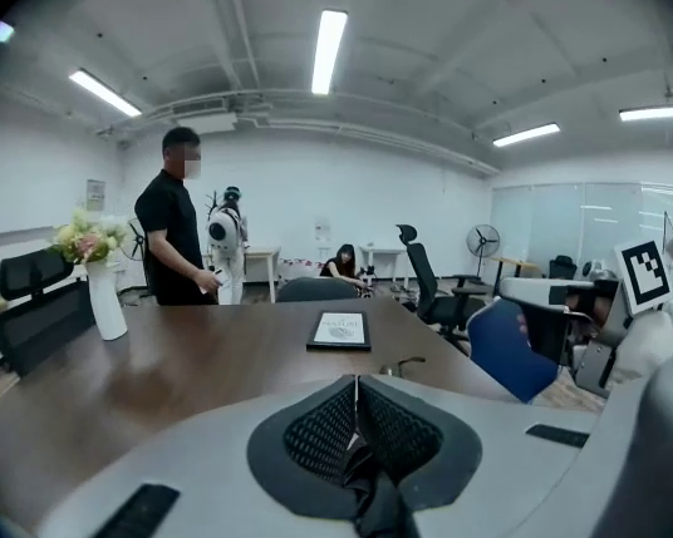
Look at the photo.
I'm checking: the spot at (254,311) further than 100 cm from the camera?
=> Nope
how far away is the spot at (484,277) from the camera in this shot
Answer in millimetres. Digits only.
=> 3719
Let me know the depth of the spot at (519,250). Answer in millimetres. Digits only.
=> 2873
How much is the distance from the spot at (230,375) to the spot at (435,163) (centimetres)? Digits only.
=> 446.5
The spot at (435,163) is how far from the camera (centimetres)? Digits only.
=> 336.6
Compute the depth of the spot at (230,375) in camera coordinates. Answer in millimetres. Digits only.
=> 325
